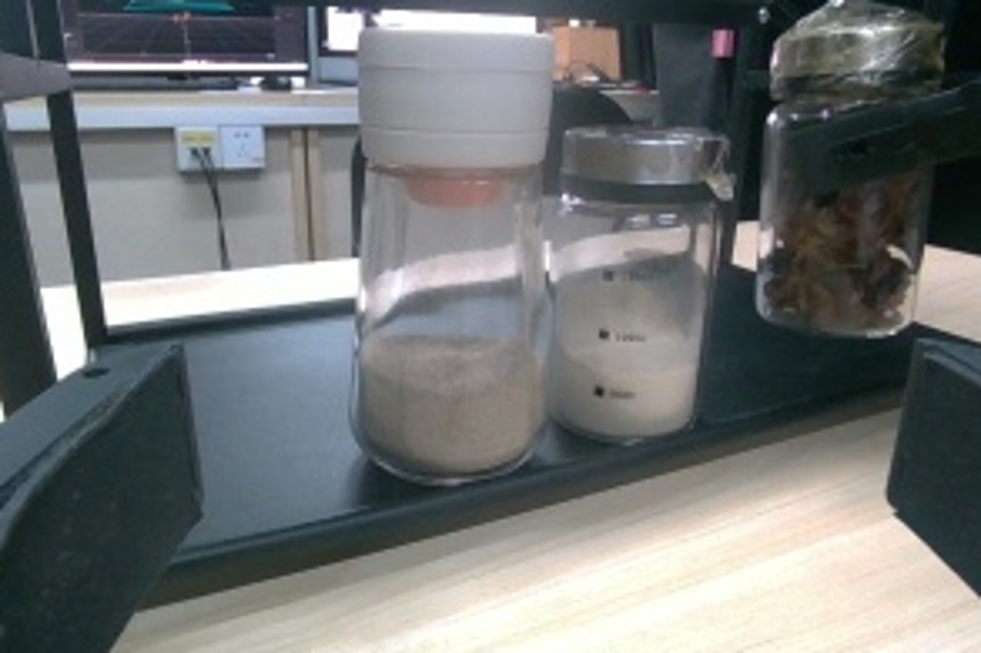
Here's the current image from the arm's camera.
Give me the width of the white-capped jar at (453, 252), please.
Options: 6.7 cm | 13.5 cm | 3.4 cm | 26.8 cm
6.7 cm
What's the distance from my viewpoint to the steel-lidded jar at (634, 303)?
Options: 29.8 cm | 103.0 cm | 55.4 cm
29.8 cm
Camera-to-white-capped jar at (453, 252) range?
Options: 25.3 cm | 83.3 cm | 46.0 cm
25.3 cm
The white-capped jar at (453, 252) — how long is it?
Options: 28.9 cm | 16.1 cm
16.1 cm
